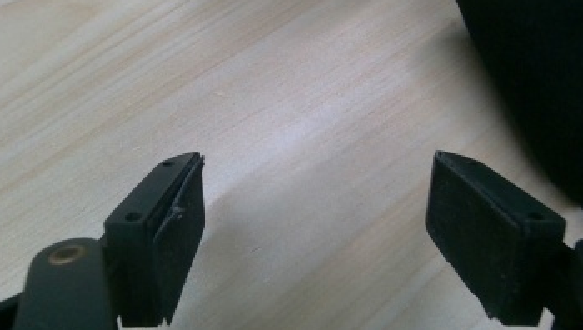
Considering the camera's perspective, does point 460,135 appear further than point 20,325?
Yes

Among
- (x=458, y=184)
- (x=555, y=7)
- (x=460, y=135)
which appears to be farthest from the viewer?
(x=460, y=135)

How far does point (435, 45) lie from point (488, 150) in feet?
0.157

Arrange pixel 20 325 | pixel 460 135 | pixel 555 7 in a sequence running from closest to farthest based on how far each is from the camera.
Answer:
1. pixel 20 325
2. pixel 555 7
3. pixel 460 135

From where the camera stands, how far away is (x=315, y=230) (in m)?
0.126

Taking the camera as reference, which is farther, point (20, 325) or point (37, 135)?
point (37, 135)

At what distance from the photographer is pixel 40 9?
13.8cm

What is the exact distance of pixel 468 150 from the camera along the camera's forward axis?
0.138m

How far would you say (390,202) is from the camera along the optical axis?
13.0cm

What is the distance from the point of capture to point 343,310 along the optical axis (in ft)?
0.393

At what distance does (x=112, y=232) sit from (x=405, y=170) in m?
0.102

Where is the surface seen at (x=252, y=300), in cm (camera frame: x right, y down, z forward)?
(-1.3, 4.4, 11.8)

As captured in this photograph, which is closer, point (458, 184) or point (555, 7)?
point (458, 184)

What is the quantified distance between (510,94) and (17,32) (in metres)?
0.190

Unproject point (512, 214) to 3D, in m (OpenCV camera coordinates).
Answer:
(0.038, 0.009, 0.064)

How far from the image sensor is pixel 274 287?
120 millimetres

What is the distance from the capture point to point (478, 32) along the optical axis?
0.132 m

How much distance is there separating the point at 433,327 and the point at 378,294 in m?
0.020

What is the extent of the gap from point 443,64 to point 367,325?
104mm

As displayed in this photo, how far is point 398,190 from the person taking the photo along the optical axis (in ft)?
0.432

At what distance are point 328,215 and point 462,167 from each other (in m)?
0.057

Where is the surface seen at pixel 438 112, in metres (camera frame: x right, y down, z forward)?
(0.057, -0.021, 0.141)

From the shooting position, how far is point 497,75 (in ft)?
0.444
